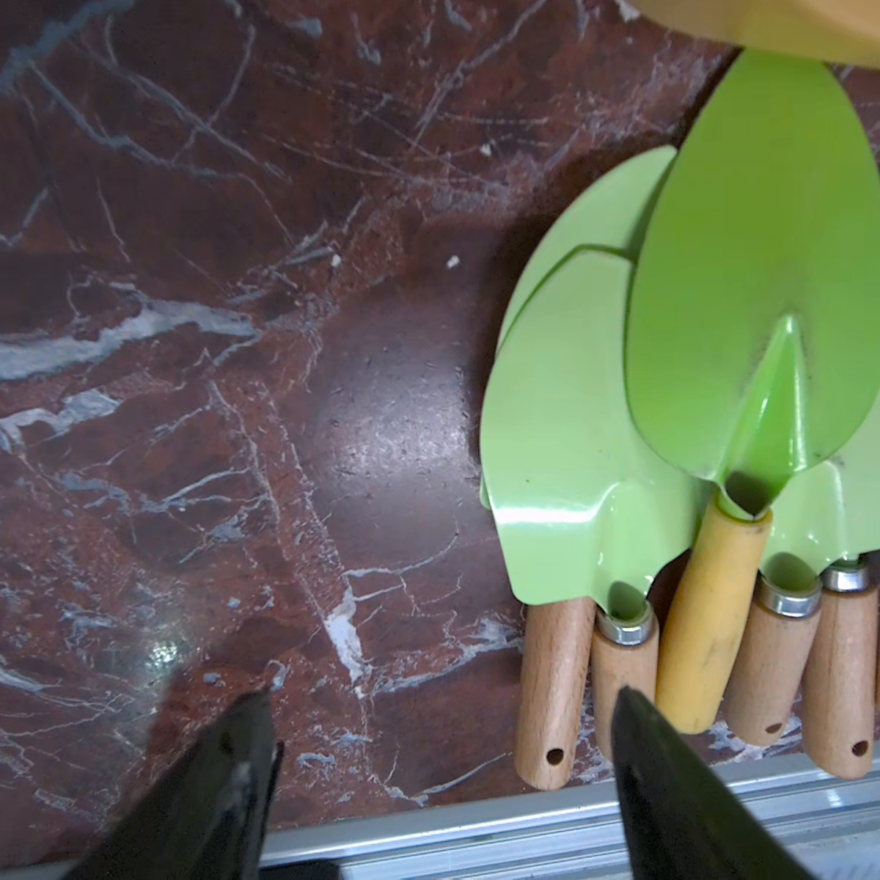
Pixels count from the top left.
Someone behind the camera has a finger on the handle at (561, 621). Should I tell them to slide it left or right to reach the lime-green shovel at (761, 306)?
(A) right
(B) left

A

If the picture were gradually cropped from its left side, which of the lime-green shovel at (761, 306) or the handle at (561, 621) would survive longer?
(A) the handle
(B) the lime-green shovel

B

